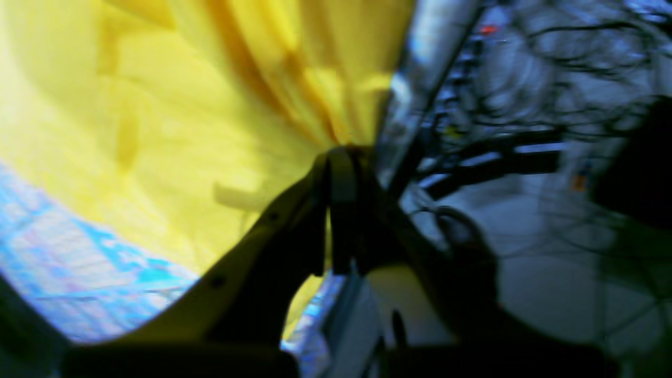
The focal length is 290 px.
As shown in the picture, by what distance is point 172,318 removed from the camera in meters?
0.054

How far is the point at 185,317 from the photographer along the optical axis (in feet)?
0.179
